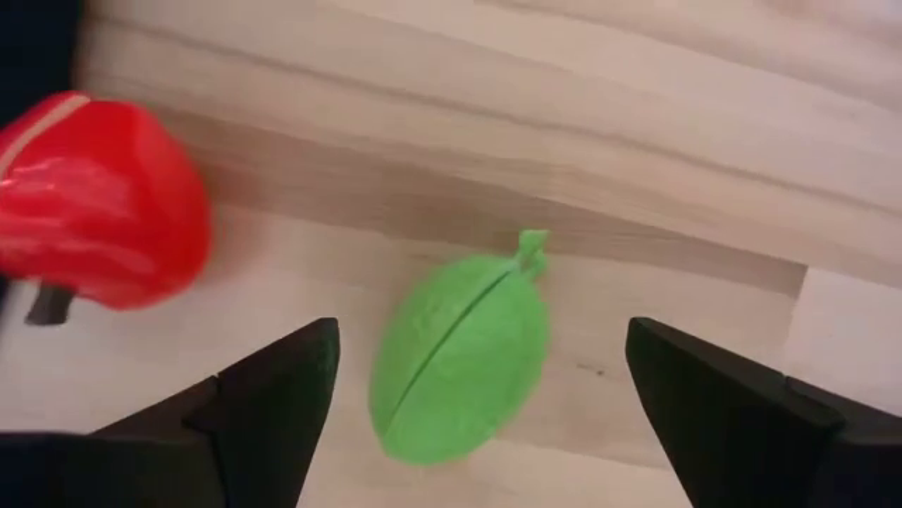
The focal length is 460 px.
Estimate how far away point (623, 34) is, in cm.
15.7
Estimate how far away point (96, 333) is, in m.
0.167
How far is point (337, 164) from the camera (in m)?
0.161
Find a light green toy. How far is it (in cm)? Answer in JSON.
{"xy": [465, 343], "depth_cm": 13.1}
